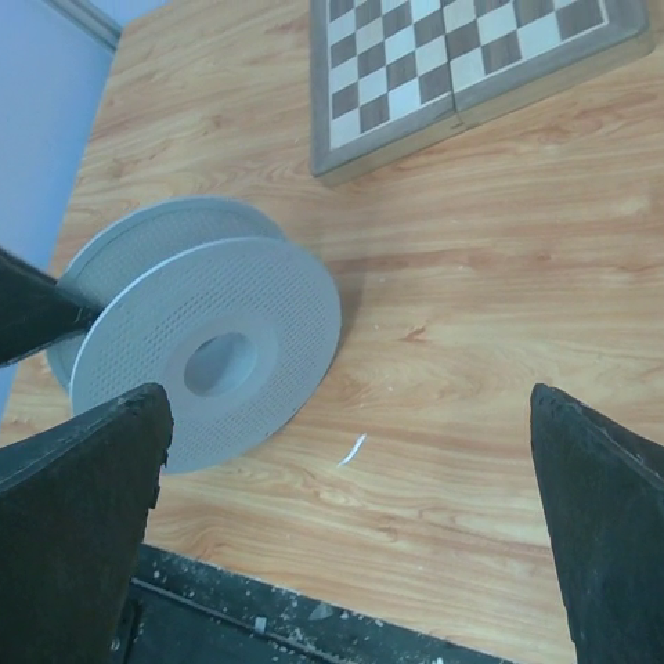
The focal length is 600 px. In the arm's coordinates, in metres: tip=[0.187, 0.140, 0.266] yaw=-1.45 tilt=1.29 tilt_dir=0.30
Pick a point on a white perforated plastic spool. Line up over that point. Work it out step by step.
White perforated plastic spool: at (219, 328)
Where the gripper would land: (589, 488)
Gap right in the picture ≈ -0.193 m
Gap up in the picture ≈ 0.103 m
Picture right, in the arm's axes = (cos(yaw), sin(yaw)) = (cos(-1.45), sin(-1.45)) = (0.121, -0.993)
Picture up, in the arm's axes = (-sin(yaw), cos(yaw)) = (0.993, 0.121)
Move = gap right × picture right + gap up × picture up = -0.193 × (0.121, -0.993) + 0.103 × (0.993, 0.121) = (0.079, 0.204) m
Goal = tip + move = (0.187, 0.140) + (0.079, 0.204) = (0.266, 0.344) m
Distance to move = √(0.079² + 0.204²) = 0.219 m
Already lined up (within 0.02 m)? 0.219 ≥ 0.02, so no
